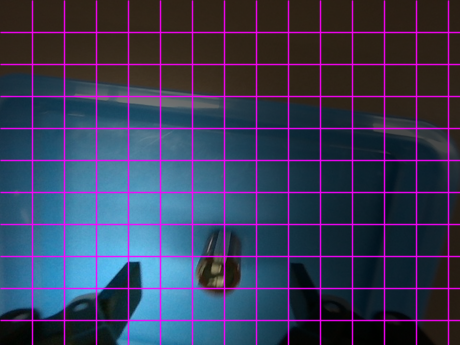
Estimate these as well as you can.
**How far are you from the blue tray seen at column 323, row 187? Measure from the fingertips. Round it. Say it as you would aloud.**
eleven centimetres

